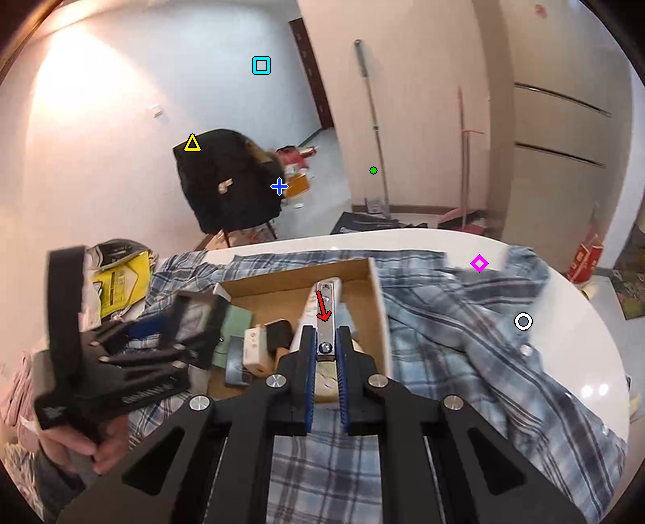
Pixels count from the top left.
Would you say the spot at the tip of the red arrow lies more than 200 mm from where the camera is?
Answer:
No.
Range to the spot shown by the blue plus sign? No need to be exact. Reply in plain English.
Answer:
The depth is 1398 mm.
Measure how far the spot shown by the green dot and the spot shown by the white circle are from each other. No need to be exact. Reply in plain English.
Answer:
About 1412 mm.
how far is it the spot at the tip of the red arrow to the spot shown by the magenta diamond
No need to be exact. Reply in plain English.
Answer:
About 303 mm, straight-line.
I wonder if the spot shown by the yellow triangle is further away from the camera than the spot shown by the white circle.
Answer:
Yes.
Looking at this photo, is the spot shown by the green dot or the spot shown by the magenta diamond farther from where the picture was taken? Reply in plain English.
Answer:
I'd go with the spot shown by the green dot.
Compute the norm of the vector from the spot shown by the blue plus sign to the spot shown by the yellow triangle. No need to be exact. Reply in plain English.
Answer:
That's roughly 607 mm.
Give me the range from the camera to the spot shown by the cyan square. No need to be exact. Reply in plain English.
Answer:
Somewhere near 2251 mm.
